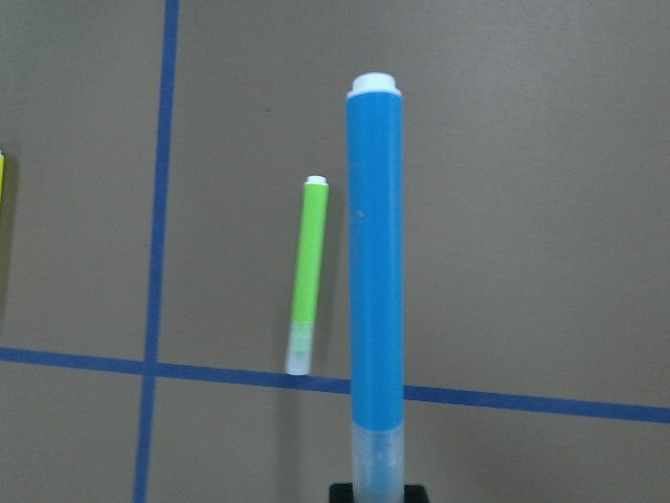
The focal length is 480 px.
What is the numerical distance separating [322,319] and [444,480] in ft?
0.443

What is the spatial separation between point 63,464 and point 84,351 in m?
0.087

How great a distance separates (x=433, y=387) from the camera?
0.325 m

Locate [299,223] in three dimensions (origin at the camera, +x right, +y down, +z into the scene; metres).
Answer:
(-0.024, -0.018, 0.332)

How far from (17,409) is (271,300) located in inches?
8.37

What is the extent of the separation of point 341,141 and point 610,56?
0.591 ft

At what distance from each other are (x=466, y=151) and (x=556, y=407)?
17.8 centimetres

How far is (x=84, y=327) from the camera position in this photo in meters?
0.352

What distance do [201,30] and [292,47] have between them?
0.067 meters

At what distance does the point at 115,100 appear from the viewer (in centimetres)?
34.6

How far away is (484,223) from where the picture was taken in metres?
0.319

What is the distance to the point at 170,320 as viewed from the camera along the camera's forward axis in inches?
13.56

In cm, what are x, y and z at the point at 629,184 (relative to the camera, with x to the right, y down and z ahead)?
(18.8, -4.1, 30.8)

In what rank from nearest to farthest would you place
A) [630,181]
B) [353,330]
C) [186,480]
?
[353,330], [630,181], [186,480]

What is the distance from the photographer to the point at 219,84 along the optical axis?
337 millimetres

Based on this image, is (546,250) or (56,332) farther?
(56,332)

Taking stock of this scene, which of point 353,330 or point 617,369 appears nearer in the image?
point 353,330

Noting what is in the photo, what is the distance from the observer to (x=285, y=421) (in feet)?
1.101

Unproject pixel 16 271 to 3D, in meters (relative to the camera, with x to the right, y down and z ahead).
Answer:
(-0.237, 0.016, 0.357)

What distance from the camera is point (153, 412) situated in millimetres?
347

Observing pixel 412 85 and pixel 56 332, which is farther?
pixel 56 332

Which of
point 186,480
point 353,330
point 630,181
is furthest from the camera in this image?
point 186,480

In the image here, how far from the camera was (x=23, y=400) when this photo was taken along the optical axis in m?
0.359
